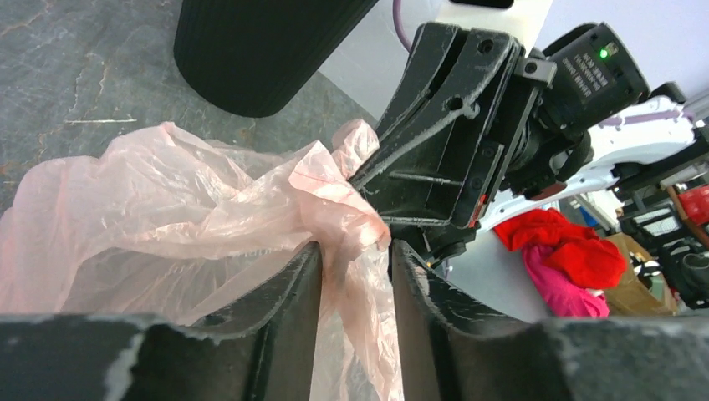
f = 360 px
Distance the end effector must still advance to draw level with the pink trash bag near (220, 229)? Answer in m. about 0.014 m
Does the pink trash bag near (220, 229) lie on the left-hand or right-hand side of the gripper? left
